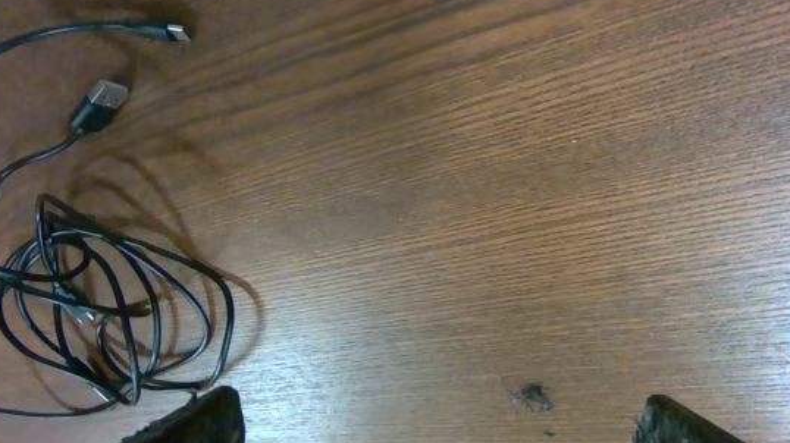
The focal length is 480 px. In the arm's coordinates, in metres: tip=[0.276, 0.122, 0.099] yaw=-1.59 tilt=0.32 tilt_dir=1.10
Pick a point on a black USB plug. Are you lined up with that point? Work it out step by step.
Black USB plug: pixel (94, 112)
Spot straight below the gripper: (523, 253)
Offset right in the picture ≈ -0.211 m
Offset up in the picture ≈ 0.054 m
Picture right, in the arm's axes = (cos(yaw), sin(yaw)) = (cos(-1.59), sin(-1.59)) = (-0.019, -1.000)
Picture up, in the arm's axes = (-sin(yaw), cos(yaw)) = (1.000, -0.019)
Move = offset right × picture right + offset up × picture up = -0.211 × (-0.019, -1.000) + 0.054 × (1.000, -0.019) = (0.058, 0.210) m
Target = tip + move = (0.276, 0.122) + (0.058, 0.210) = (0.334, 0.332) m
Length of the move = √(0.058² + 0.210²) = 0.218 m
Lined up (within 0.02 m)? 0.218 ≥ 0.02, so no
